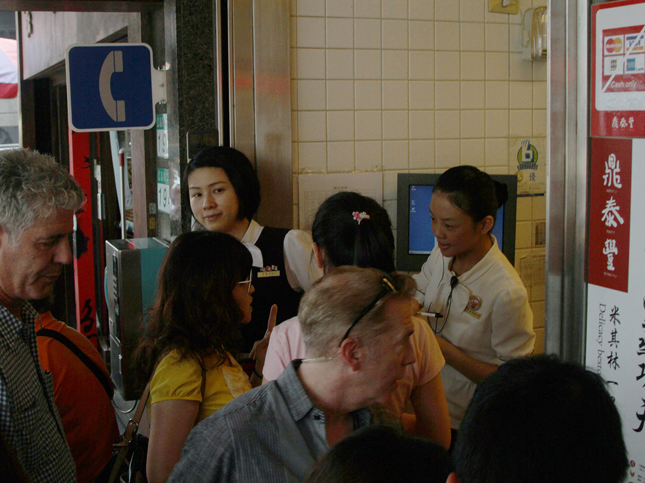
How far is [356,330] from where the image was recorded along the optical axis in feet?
4.91

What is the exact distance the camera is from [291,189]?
11.6ft

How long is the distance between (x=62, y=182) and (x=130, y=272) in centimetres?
179

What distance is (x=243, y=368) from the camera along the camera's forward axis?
259 cm

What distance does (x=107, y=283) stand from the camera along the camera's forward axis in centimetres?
377

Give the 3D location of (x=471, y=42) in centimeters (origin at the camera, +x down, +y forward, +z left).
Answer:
(-119, 390, -89)

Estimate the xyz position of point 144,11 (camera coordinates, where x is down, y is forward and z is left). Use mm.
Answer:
(-1349, 3744, 1042)

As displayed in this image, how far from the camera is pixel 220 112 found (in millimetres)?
3487

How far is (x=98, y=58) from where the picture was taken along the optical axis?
11.0 feet

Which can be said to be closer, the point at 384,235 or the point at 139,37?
the point at 384,235

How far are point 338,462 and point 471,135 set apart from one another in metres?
3.10

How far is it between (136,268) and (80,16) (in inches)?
117

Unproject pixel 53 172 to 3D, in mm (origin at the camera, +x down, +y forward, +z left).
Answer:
(-185, 1701, 720)

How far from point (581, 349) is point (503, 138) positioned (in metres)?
2.01

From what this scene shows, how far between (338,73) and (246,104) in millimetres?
556

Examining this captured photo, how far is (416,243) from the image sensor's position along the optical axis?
12.6 feet

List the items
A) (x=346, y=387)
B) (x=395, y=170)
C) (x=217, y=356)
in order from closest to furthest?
(x=346, y=387) → (x=217, y=356) → (x=395, y=170)

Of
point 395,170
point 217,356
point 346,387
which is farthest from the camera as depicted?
point 395,170

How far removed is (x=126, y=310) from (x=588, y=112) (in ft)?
8.05

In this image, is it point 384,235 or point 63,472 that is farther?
point 384,235

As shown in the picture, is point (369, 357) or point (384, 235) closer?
point (369, 357)

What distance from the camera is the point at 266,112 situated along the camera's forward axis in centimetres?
345

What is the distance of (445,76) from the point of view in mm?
3860
